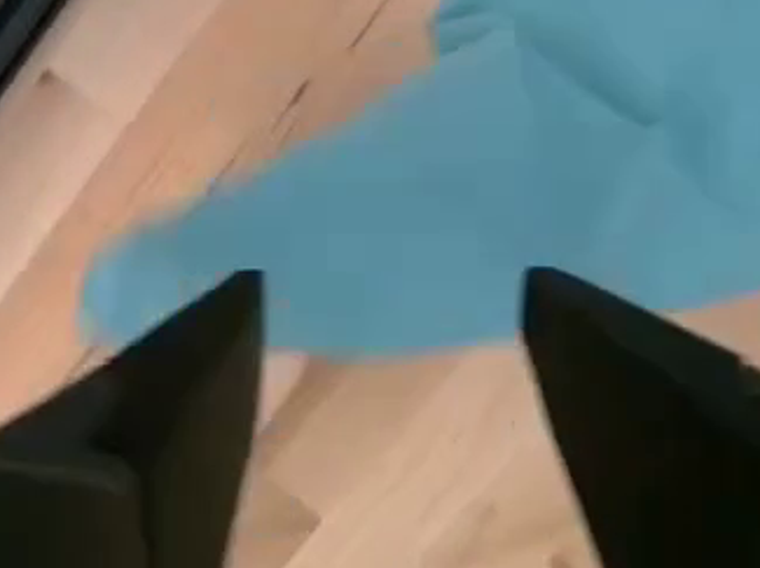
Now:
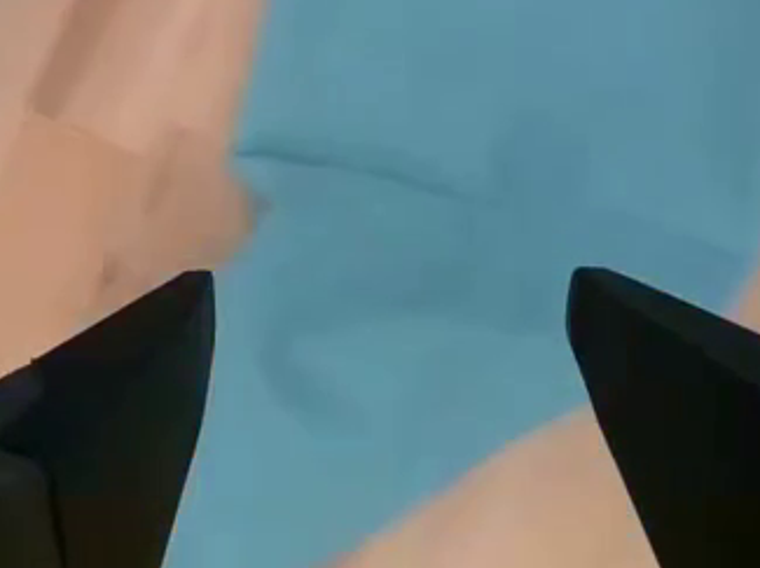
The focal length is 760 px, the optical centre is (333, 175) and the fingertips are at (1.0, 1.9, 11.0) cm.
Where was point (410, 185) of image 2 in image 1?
[576, 81]
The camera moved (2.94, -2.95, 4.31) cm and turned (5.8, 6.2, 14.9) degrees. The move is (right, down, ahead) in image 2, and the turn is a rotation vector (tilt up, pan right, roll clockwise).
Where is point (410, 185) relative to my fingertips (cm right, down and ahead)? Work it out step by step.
In image 1: (576, 81)
Lens distortion: small
Without the rotation = (576, 81) rotated by (-5.8, -6.2, -14.9) degrees = (466, 112)
Disparity in y = 112 - 185 = -73 px
Pixels from centre = 112 - 175 = -63 px
Depth = (focal length * move down - pixels from centre * move ahead) / disparity = (760 * (-2.95) - (-63) * 4.31) / (-73) = (-2242 - (-271.53)) / (-73) = -1970.47 / (-73) = 27.0 cm
Right of the camera = (x - centre x) * depth / focal length = (410 - 333) * 27.0 / 760 = 2.7 cm
Down from the camera = (y - centre y) * depth / focal length = (185 - 175) * 27.0 / 760 = 0.4 cm
Offset = (right, down, depth) - fingertips = (2.7, 0.4, 27.0) - (1.0, 1.9, 11.0) = (1.7, -1.5, 16.0) cm
Would the fingertips close on that exact spot? no
